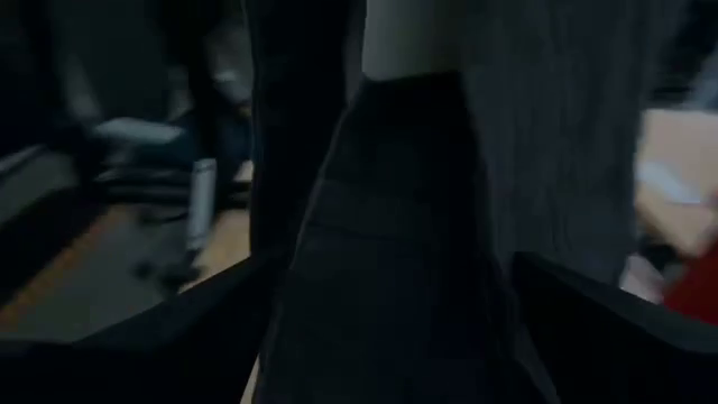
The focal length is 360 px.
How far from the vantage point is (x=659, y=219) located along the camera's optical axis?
28.73 inches

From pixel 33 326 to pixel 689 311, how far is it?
1878 mm

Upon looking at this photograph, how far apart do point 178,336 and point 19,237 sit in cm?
226.2

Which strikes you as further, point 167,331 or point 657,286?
point 657,286

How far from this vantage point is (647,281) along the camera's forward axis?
53.2 centimetres

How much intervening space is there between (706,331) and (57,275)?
2009mm

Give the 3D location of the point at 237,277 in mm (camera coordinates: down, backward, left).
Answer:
(17, -84, 28)

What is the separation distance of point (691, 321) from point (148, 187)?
803mm

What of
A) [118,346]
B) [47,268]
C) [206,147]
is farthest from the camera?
[47,268]

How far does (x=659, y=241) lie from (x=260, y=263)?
817mm

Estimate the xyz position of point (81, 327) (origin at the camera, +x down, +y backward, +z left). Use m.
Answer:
(0.461, -1.346, 1.039)

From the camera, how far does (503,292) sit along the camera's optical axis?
4.04 inches

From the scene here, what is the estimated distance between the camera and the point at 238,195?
711mm

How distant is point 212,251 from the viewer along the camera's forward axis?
0.597 metres

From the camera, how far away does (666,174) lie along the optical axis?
88.0 cm

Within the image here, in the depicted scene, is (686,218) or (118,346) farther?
(686,218)

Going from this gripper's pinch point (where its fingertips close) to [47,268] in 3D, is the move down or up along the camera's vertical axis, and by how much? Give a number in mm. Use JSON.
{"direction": "down", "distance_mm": 261}

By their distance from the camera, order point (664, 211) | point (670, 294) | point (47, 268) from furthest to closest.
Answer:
point (47, 268) → point (664, 211) → point (670, 294)

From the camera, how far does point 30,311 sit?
1.390 m

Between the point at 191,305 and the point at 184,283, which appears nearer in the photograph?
the point at 191,305

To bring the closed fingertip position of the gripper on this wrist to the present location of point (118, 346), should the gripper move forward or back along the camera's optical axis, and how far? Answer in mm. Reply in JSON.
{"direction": "back", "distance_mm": 55}

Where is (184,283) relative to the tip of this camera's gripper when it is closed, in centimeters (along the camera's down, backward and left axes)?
(10.1, -43.6, 27.3)

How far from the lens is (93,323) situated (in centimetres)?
135.8

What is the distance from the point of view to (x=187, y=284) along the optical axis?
54.3cm

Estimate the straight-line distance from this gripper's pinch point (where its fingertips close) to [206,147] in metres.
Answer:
0.584

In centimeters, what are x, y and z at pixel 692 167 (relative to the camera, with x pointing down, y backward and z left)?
(-9.3, -91.3, -85.2)
